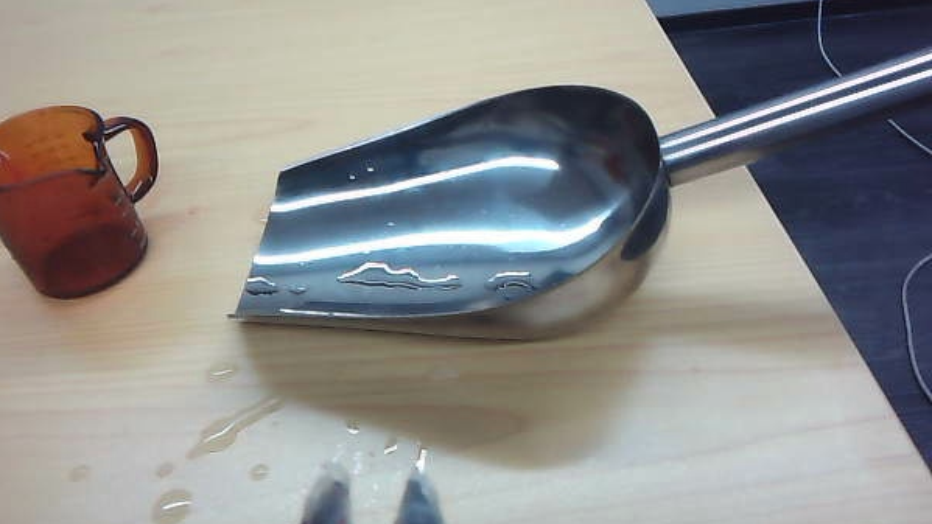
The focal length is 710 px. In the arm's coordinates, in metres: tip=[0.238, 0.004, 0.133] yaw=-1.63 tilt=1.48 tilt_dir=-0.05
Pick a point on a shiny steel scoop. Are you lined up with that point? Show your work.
Shiny steel scoop: at (466, 213)
Where the gripper would land if it went straight down: below the picture
Offset right in the picture ≈ 0.004 m
Offset up in the picture ≈ 0.178 m
Picture right, in the arm's axes = (cos(yaw), sin(yaw)) = (cos(-1.63), sin(-1.63)) = (-0.059, -0.998)
Picture up, in the arm's axes = (-sin(yaw), cos(yaw)) = (0.998, -0.059)
Move = offset right · picture right + offset up · picture up = 0.004 · (-0.059, -0.998) + 0.178 · (0.998, -0.059) = (0.177, -0.014) m
New position = tip + move = (0.238, 0.004) + (0.177, -0.014) = (0.415, -0.010) m
Distance to move = √(0.177² + (-0.014)²) = 0.178 m
Lined up (within 0.02 m)? 0.178 ≥ 0.02, so no
